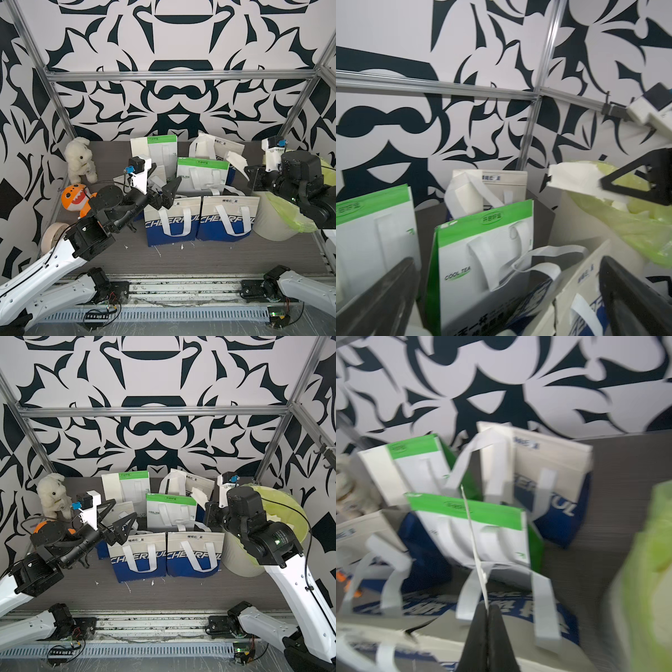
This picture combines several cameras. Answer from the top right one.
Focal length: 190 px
Input: distance left right from fingers to the lime-lined bin located at 638,226? Answer in centimeters.
Output: 25.4 cm to the right
Input: How far is the lime-lined bin located at 638,226 in front of your fingers, counting only the direction they point? Answer in centimeters.
Output: about 20.3 cm
